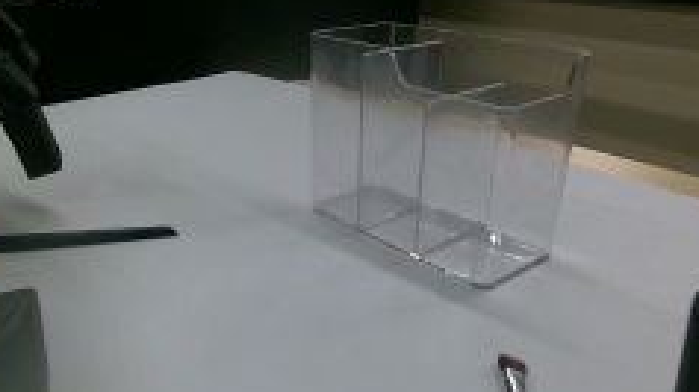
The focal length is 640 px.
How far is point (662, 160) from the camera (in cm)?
141.6
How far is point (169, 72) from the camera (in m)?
1.24
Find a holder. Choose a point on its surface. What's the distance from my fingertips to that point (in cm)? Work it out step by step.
Where the fingertips would meet: pixel (350, 315), depth ≈ 11.2 cm
Holder: pixel (440, 104), depth ≈ 27.5 cm
Ahead = object depth - fingertip depth = 27.5 - 11.2 = 16.3 cm
Right of the fingertips ≈ 5.2 cm
Down from the fingertips ≈ -7.9 cm
Distance = √(ahead² + right² + down²) = √(16.3² + 5.2² + (-7.9)²) = 18.8 cm
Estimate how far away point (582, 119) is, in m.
1.52
